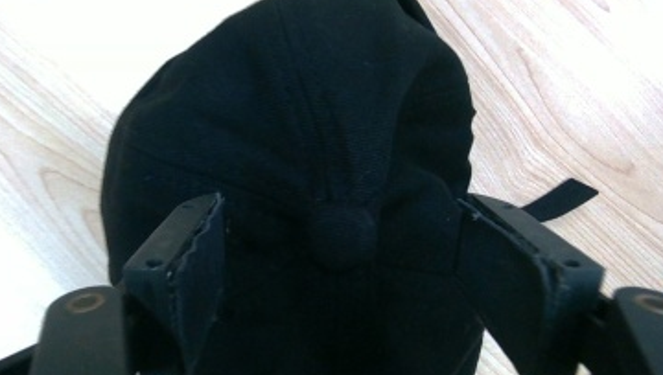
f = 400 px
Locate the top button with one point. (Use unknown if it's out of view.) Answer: [341, 228]
